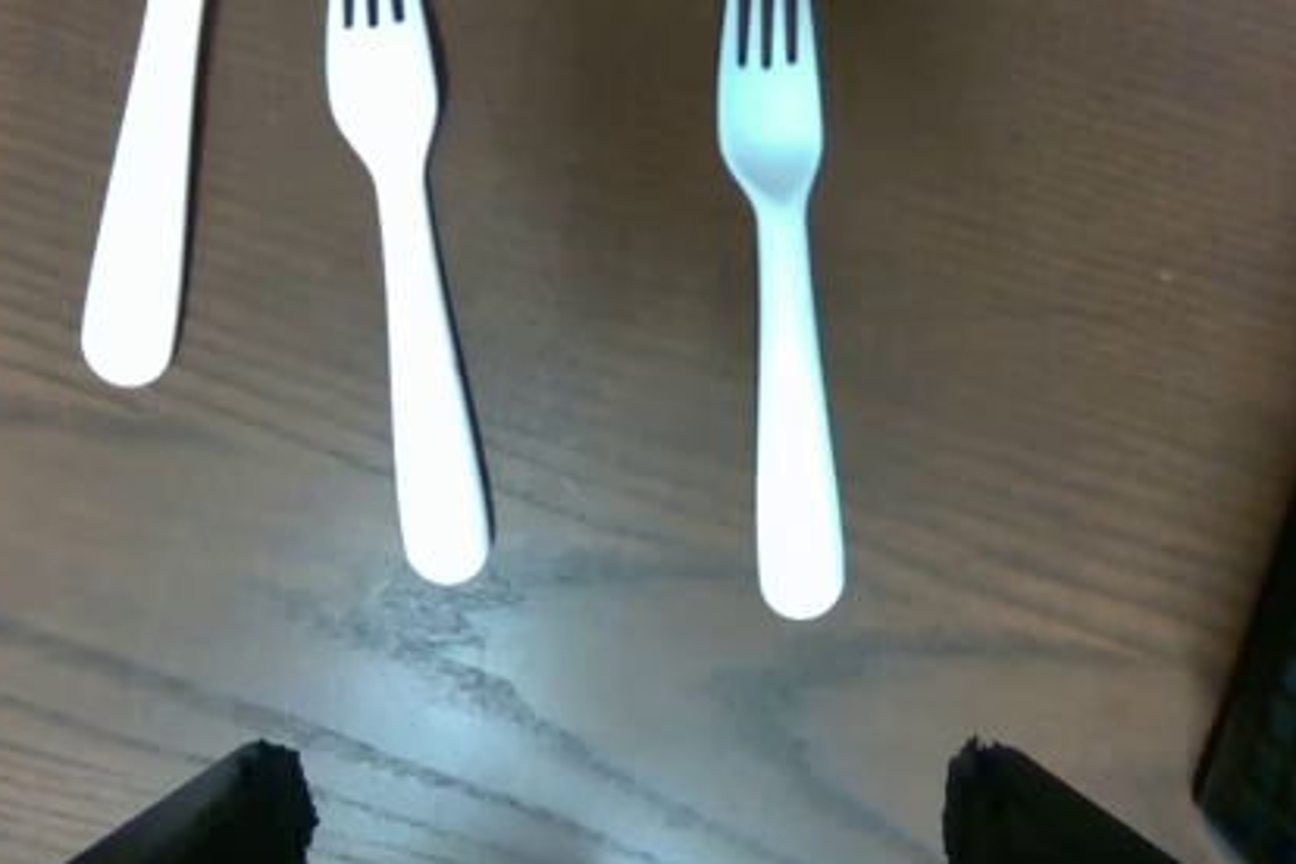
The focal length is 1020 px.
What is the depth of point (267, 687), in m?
0.268
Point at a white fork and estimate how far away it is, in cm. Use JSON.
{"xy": [768, 114], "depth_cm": 24.6}
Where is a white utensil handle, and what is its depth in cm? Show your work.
Position in the image: (802, 552)
Opposite edges: (801, 208), (801, 618)
Size in the image = 618 − 208 = 410 px
Physical size ≈ 10.5 cm
Depth = focal length × physical size ÷ size in the image = 1020 × 10.5 ÷ 410 = 26.1 cm
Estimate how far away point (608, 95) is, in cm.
25.1
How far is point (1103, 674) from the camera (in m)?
0.271
